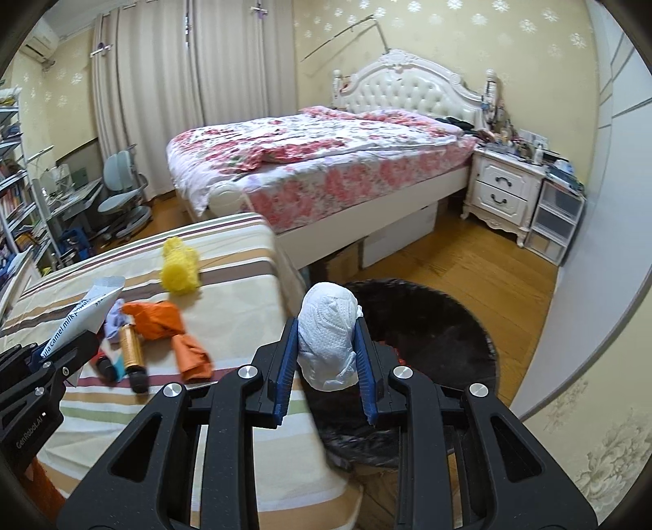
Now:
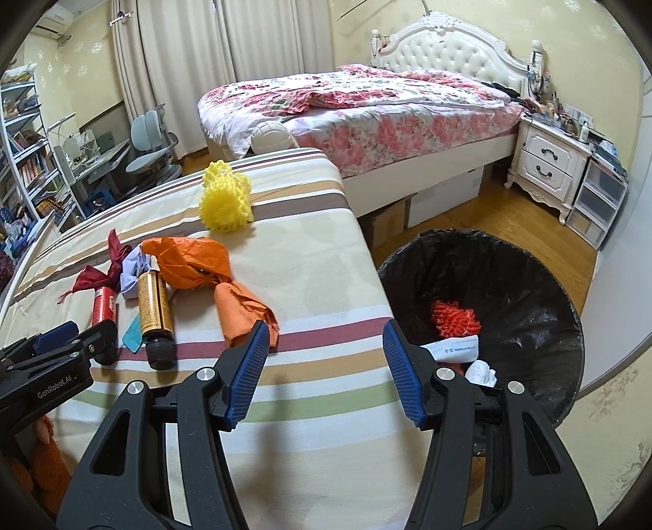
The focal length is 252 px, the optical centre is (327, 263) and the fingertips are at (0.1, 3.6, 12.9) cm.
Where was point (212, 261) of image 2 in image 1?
[170, 320]
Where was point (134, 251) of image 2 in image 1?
[114, 307]
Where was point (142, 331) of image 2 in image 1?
[125, 366]
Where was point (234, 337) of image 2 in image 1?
[184, 371]
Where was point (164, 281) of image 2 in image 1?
[137, 333]
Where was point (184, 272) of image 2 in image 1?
[151, 329]
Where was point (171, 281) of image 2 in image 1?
[142, 333]
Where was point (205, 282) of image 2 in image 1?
[165, 334]
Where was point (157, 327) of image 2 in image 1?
[135, 364]
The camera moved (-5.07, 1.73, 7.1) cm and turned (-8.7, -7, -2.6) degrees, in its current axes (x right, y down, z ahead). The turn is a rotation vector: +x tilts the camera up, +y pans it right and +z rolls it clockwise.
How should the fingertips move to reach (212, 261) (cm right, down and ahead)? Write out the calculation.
Same point in image 1: (170, 320)
Lens distortion: too large to triangulate
Estimated depth ≈ 16.2 cm
Right of the camera ≈ -8.0 cm
Down from the camera ≈ -0.1 cm
From the fingertips = (right, down, depth) - fingertips = (-8.0, -0.1, 16.2) - (0.1, 3.6, 12.9) = (-8.1, -3.7, 3.3) cm
Between the fingers? no
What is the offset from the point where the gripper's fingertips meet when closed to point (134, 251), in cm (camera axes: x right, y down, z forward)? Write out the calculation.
Same point in image 1: (114, 307)
Lens distortion: too large to triangulate
Estimated depth ≈ 19.0 cm
Right of the camera ≈ -18.6 cm
Down from the camera ≈ -1.1 cm
From the fingertips = (right, down, depth) - fingertips = (-18.6, -1.1, 19.0) - (0.1, 3.6, 12.9) = (-18.7, -4.7, 6.1) cm
Between the fingers? no
